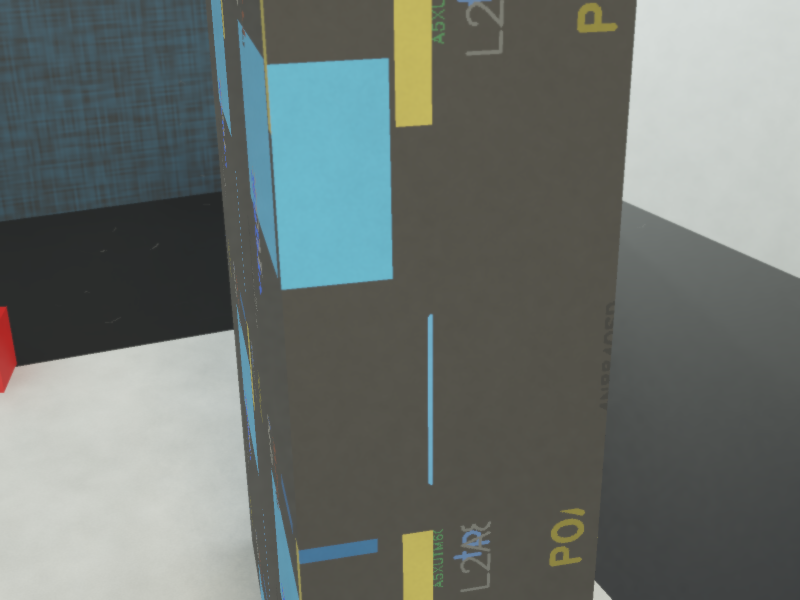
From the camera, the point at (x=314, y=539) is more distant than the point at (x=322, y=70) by 3.1cm.
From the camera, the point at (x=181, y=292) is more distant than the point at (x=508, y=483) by 45.9cm.
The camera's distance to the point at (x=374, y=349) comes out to 16.8cm.
